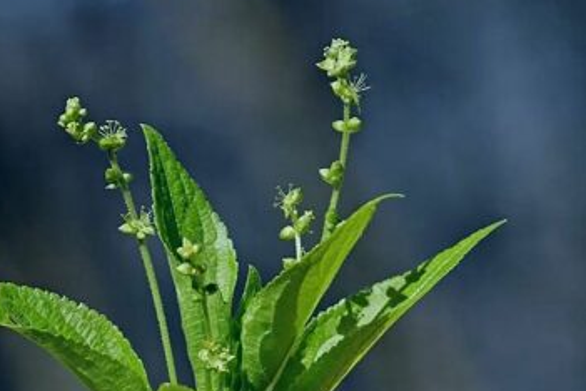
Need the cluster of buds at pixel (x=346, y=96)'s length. 0.024m
